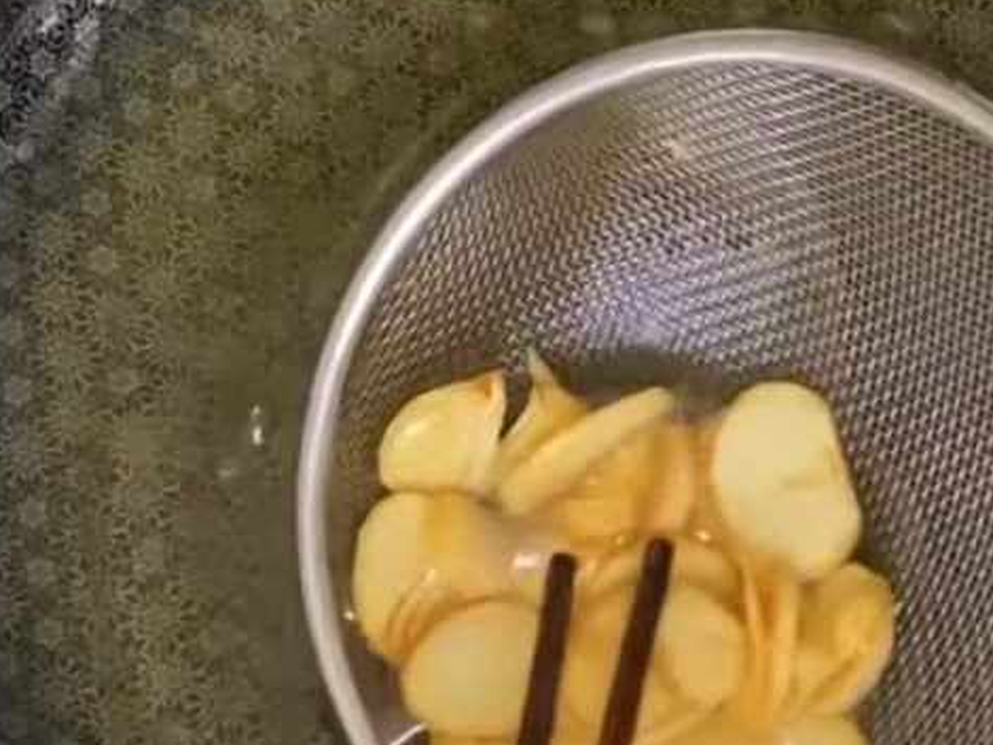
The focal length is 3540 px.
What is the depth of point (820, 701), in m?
0.576
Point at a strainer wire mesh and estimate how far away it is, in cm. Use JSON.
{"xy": [936, 439], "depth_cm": 59.5}
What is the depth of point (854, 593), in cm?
58.2
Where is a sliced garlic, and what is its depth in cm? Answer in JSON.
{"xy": [784, 479], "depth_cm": 58.1}
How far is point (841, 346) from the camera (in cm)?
59.7
